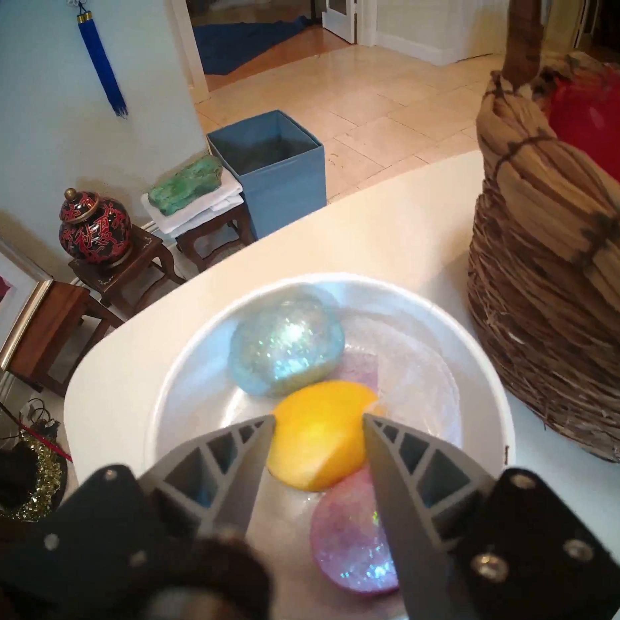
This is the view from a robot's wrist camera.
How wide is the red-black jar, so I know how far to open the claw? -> Side to side, the width of the red-black jar is about 8.0 inches.
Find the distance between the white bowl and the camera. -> From the lens, the white bowl is about 4.7 inches away.
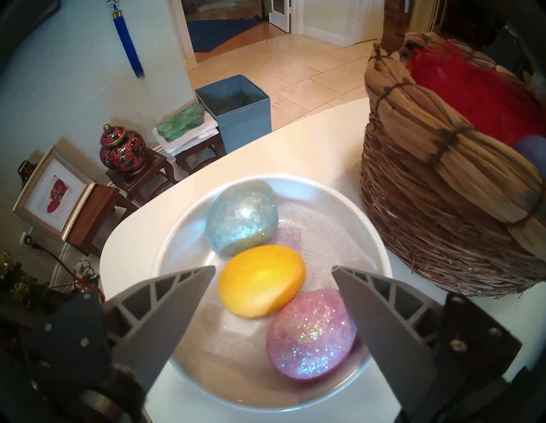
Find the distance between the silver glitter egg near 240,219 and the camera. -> From the lens, the silver glitter egg near 240,219 is about 5.0 inches away.
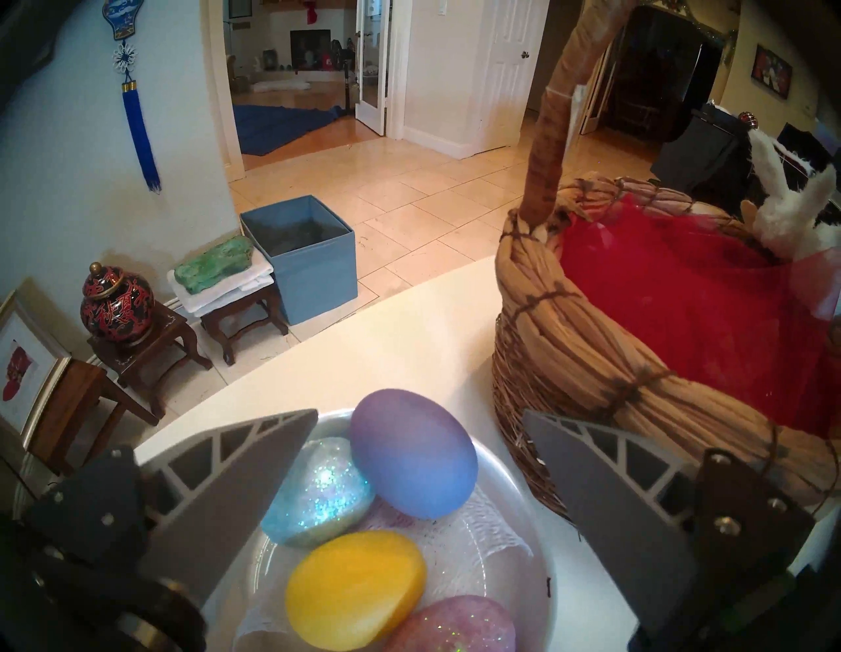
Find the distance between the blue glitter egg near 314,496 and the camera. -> From the lens, the blue glitter egg near 314,496 is about 4.5 inches away.
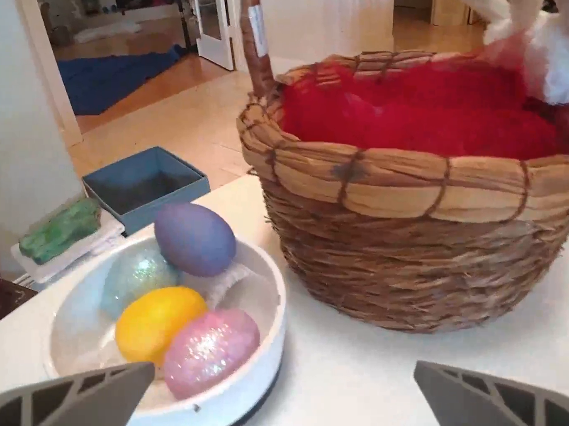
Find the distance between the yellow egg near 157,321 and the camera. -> From the lens, the yellow egg near 157,321 is about 8.5 inches away.
